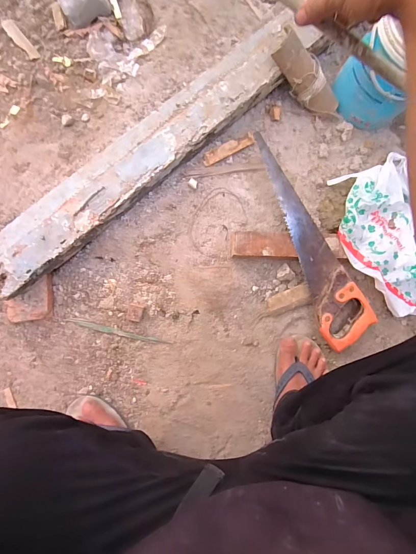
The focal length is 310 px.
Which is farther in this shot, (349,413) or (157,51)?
(157,51)

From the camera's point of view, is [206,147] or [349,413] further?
[206,147]

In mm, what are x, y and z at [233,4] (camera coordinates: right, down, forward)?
(57, -619, 707)

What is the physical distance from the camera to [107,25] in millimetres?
712

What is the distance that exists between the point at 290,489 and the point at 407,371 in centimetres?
14.3

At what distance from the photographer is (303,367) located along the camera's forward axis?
2.001ft

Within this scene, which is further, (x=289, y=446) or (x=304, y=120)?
(x=304, y=120)

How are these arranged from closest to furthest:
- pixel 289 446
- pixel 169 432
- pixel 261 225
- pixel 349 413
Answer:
1. pixel 349 413
2. pixel 289 446
3. pixel 169 432
4. pixel 261 225

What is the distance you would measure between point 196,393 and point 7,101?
2.459 feet

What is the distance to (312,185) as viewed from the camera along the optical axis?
2.249 ft

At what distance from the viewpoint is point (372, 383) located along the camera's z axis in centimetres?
28.5

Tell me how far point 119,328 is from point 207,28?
70.5cm

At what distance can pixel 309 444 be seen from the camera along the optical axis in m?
0.343

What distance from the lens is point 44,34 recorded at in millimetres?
717

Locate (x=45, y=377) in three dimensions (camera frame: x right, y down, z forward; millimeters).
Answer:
(-326, 201, 624)

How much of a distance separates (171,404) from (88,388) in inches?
6.73

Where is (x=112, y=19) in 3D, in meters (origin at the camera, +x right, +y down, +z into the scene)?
(-0.223, -0.605, 0.729)

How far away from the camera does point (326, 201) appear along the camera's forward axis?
26.60 inches

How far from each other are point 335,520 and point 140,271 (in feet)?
1.688

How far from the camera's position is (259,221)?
0.663 meters

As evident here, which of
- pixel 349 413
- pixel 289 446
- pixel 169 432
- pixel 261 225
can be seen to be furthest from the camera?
pixel 261 225

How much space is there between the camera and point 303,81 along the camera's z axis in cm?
65.0

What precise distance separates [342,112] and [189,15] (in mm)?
418
